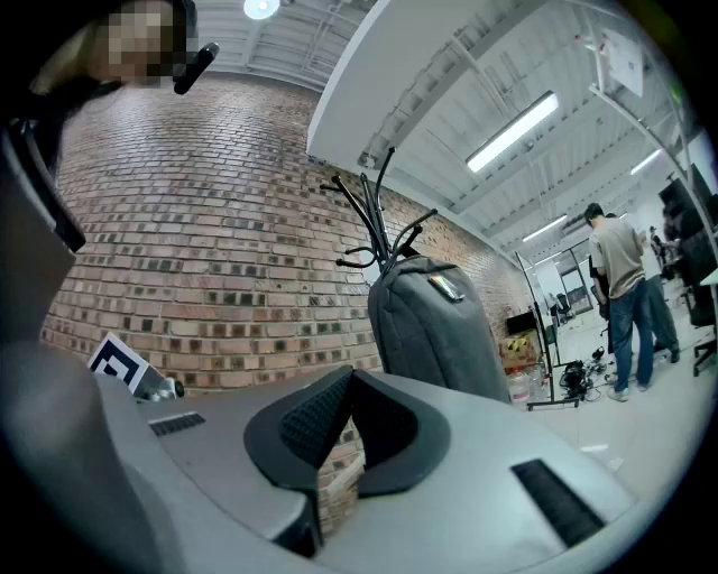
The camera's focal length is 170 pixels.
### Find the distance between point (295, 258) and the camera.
Approximately 29.7 inches.

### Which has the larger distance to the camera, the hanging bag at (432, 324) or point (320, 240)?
Point (320, 240).

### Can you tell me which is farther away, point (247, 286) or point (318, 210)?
Point (318, 210).

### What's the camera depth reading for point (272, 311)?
Approximately 24.5 inches.

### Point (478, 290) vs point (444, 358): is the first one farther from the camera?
Yes.

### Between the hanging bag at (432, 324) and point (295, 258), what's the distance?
Approximately 27.0 inches.

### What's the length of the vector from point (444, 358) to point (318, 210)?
Approximately 37.9 inches.

